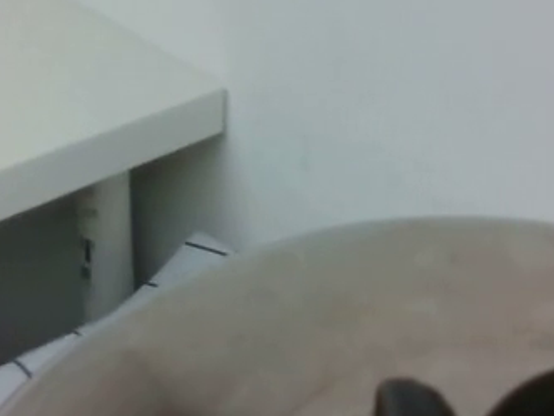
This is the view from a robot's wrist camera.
1. Could you tell me how far apart point <85, 304> and point <503, 199> really are?
Straight line: 33.3 cm.
2. Depth of point <85, 304> from the viewer?
I'd estimate 71.8 cm.
3. Straight-line distance, point <296, 104> to point <64, 154>?
Just about 13.9 cm.
4. Estimate, in the real 3D scene, the distance from point <67, 284> to point <543, 184>.
That's roughly 43.2 cm.
